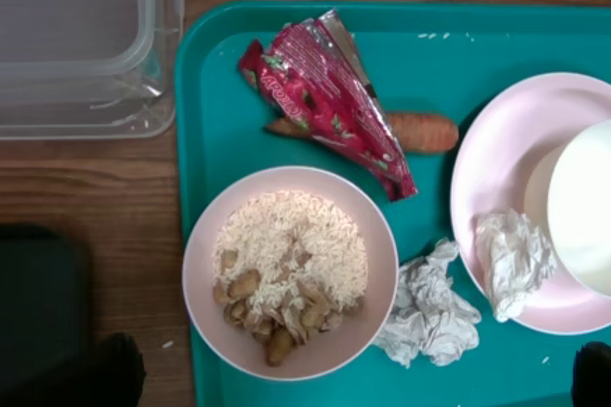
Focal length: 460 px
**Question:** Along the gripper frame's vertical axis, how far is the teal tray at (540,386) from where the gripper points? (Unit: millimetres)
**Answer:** 200 millimetres down

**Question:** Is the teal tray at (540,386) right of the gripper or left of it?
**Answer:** right

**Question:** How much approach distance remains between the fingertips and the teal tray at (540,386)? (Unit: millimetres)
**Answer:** 169 millimetres

